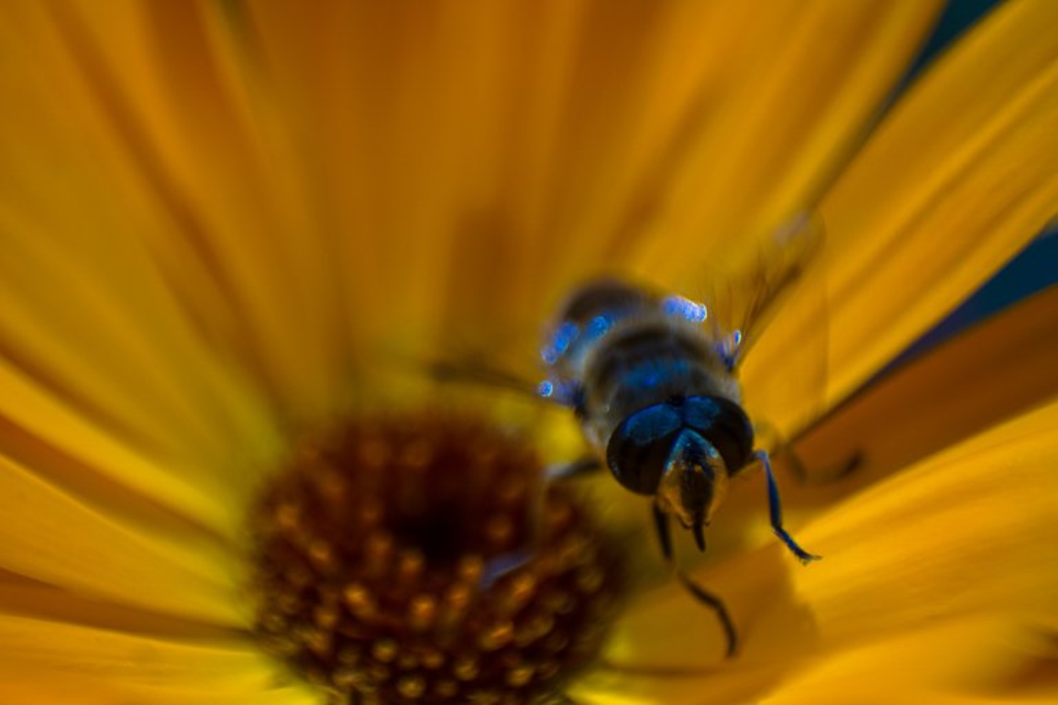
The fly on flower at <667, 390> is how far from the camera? Somewhere near 6 centimetres.
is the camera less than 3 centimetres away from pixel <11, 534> No
